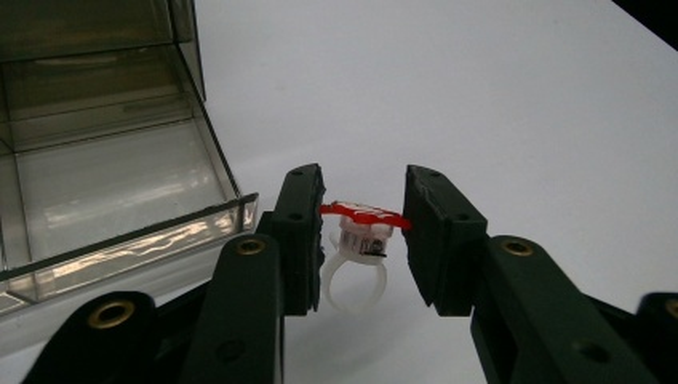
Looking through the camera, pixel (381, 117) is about 8 in away.
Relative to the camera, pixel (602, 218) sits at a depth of 8 in.
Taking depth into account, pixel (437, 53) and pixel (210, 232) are 8 in apart.
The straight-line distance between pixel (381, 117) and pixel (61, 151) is 6 in.
